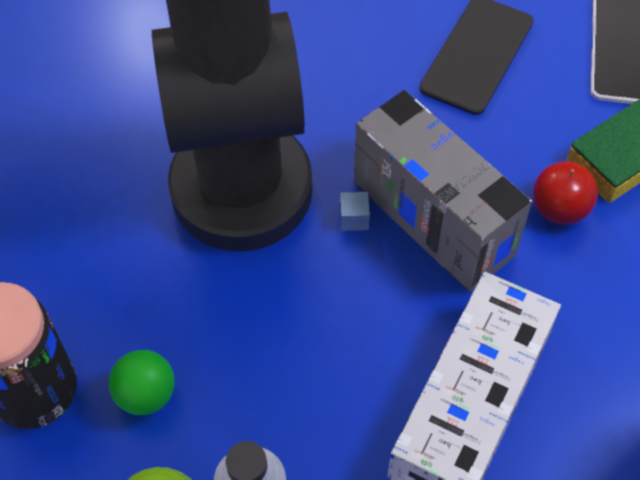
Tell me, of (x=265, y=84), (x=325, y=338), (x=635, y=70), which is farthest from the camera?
(x=635, y=70)

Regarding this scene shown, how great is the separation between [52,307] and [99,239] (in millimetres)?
83

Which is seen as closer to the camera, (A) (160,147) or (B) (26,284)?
(B) (26,284)

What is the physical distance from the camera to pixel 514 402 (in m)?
0.90

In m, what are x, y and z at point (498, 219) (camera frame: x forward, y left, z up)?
(0.953, -0.156, 0.018)

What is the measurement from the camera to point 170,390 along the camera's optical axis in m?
0.94

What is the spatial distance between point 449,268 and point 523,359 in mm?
145

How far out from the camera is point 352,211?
3.424ft

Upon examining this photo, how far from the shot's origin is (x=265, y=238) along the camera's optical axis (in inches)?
40.84

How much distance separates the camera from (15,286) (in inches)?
34.53

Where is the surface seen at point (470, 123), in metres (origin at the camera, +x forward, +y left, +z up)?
(1.130, -0.156, 0.121)

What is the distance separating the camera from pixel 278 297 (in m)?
1.03

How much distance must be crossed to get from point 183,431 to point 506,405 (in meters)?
0.28

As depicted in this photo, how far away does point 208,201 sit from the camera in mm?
1041

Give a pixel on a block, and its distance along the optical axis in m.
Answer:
(354,211), 1.043 m

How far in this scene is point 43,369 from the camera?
2.909ft

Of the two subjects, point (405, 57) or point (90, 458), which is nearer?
point (90, 458)

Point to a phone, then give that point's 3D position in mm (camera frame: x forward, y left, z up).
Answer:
(476,55), at (1166, -168, 198)

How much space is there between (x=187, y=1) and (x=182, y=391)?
1.155ft
